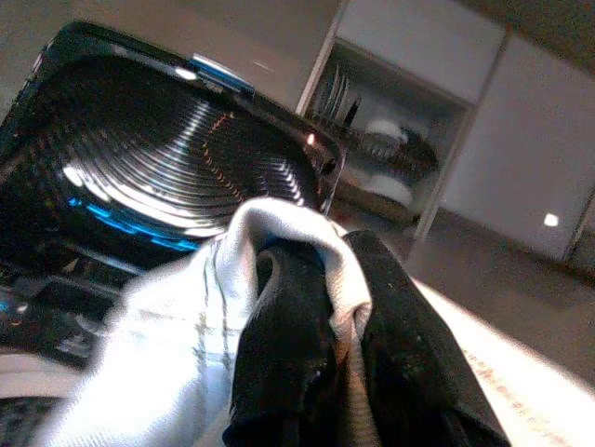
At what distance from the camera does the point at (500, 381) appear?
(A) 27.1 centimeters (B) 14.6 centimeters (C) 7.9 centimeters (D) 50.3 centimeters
C
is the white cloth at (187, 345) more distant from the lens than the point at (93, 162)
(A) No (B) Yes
A
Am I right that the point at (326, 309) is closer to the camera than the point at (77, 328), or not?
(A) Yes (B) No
A
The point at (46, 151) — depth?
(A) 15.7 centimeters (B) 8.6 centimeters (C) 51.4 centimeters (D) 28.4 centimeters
C
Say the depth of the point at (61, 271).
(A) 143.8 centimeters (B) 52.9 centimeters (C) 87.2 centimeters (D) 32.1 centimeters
B
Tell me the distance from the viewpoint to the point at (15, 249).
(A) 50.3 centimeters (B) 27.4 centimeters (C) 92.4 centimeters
A
